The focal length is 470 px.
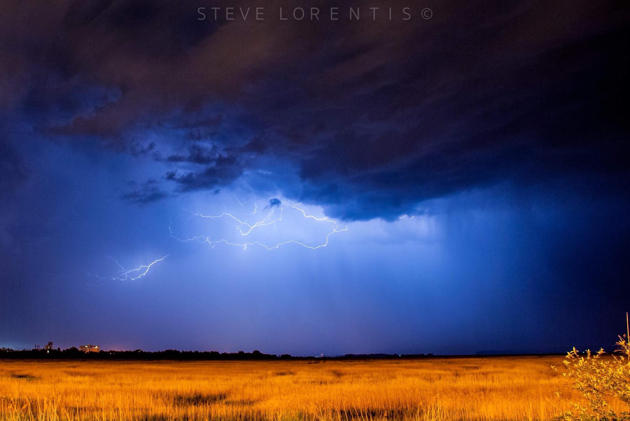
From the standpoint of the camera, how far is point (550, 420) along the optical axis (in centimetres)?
909

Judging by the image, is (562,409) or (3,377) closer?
(562,409)

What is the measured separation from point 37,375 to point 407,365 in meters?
30.9

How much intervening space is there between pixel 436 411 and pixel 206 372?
948 inches

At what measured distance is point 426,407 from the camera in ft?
41.9

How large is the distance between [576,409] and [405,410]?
6.07 meters

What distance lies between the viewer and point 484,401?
13508 mm

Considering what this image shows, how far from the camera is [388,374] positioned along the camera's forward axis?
27719 mm

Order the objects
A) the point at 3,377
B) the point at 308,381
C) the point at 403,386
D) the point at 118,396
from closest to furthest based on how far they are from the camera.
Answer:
the point at 118,396 < the point at 403,386 < the point at 308,381 < the point at 3,377

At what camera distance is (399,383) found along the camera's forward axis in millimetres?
20438

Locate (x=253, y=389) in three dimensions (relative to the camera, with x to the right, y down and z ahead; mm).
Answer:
(-2429, 7009, 18391)

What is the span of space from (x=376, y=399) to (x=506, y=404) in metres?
3.96

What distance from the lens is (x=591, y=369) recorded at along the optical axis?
21.0ft

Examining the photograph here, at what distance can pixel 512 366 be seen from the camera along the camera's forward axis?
37875 millimetres

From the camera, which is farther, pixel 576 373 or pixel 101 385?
pixel 101 385

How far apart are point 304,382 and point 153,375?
37.2 ft

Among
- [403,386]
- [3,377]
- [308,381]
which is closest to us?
[403,386]

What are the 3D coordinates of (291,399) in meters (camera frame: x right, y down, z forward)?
(-0.71, 5.68, 14.08)

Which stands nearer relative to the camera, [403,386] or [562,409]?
[562,409]

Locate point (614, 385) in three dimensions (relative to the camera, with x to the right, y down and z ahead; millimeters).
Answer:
(3974, 2331, 6234)

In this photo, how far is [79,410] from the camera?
12.8 metres

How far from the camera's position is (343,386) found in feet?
62.1

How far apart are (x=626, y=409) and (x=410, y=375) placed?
58.3 feet
